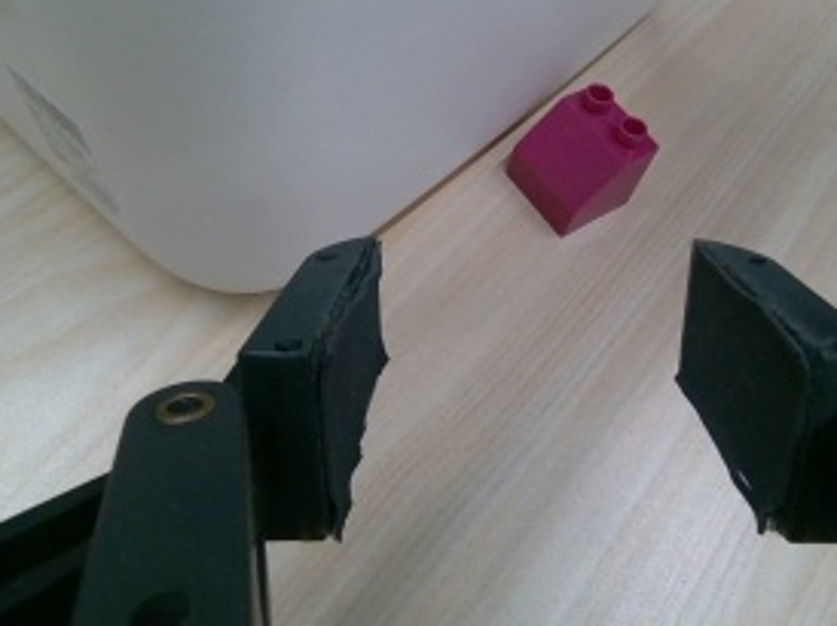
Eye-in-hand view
the magenta brick depth (from camera) - 20.8 cm.
width (the magenta brick) - 4.2 cm.
